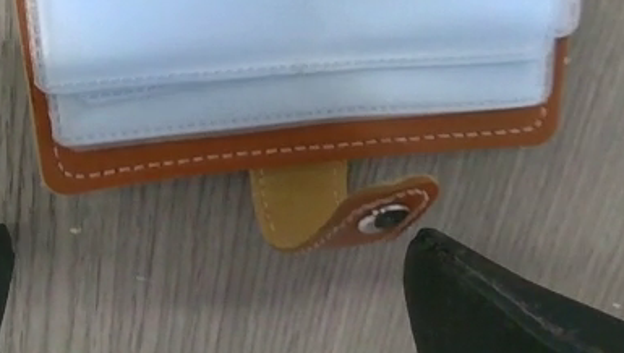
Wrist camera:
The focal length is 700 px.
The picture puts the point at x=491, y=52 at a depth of 136 mm.
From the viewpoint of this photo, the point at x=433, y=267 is 132 mm away.
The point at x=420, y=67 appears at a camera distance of 135 mm.
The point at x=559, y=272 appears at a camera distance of 181 mm.
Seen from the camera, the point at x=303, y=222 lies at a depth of 144 mm.
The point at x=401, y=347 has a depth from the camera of 182 mm.
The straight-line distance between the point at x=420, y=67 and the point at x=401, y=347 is 78 mm.
